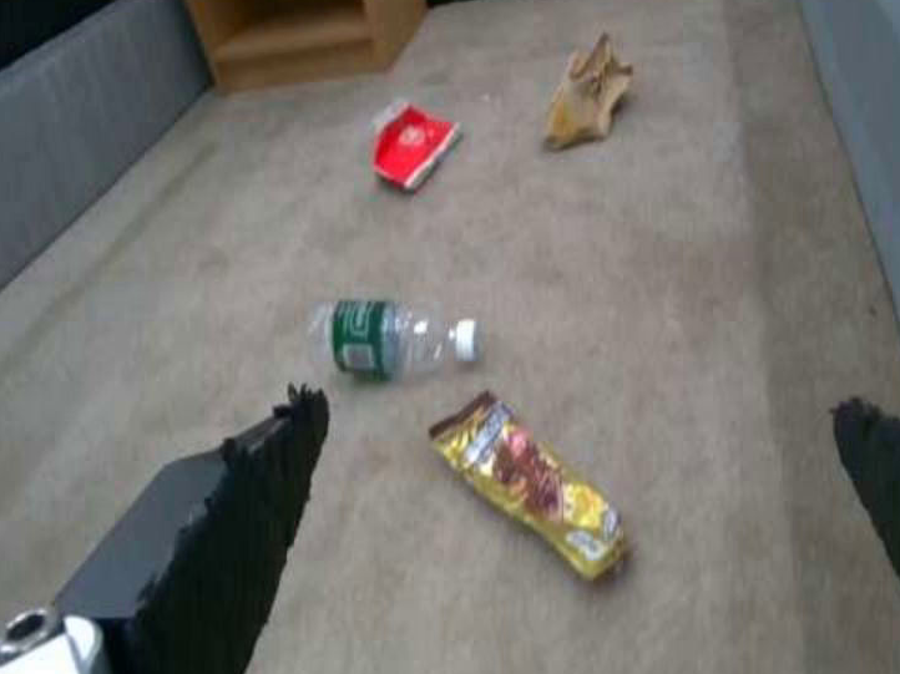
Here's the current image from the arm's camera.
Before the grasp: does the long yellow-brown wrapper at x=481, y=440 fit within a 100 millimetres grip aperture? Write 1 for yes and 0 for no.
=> 1
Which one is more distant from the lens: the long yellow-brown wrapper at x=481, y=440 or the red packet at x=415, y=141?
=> The red packet
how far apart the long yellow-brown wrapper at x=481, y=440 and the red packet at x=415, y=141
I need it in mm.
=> Around 517 millimetres
